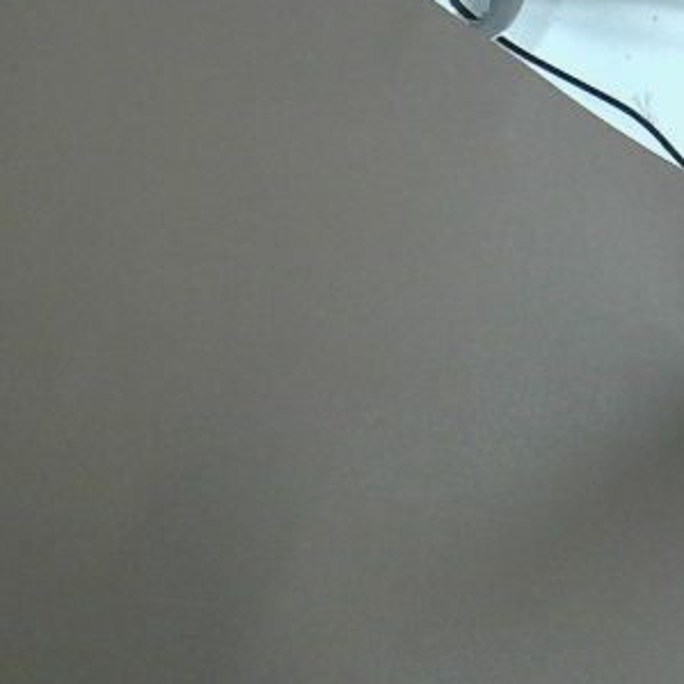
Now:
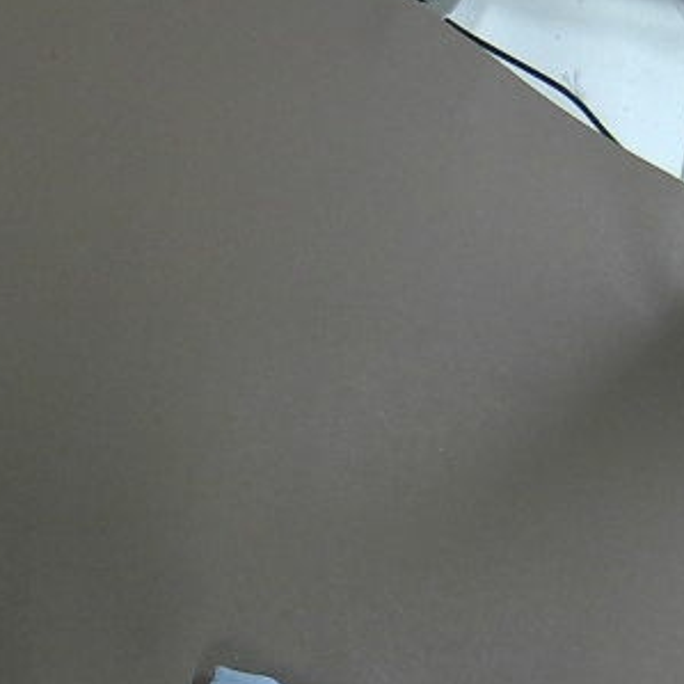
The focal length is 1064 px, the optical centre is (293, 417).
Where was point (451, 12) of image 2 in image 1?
[505, 30]
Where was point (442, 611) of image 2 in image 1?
out of view
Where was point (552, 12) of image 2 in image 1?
[622, 30]
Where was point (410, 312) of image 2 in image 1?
[419, 357]
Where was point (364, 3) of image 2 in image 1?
[384, 12]
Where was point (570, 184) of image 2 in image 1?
[620, 212]
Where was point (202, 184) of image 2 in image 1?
[178, 211]
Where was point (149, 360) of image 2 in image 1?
[99, 412]
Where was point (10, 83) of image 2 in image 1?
out of view
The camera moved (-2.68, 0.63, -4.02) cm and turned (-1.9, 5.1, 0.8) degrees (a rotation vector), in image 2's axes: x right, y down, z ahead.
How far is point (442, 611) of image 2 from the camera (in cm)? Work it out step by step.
Match in image 1: out of view, so can't triangulate
Depth by eye: about 27.9 cm
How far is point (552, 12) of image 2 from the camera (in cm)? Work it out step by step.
Match in image 1: (622, 30)
Lens distortion: small
Corrected for the turn = (622, 30) rotated by (1.9, -5.1, -0.8) degrees = (519, -5)
Shift in x = 519 - 552 = -33 px
Pixels from centre = 519 - 293 = 226 px
Depth = (focal length * move right - pixels from centre * move ahead) / shift = (1064 * (-2.68) - 226 * (-4.02)) / (-33) = (-2851.52 - (-908.52)) / (-33) = -1943 / (-33) = 58.9 cm
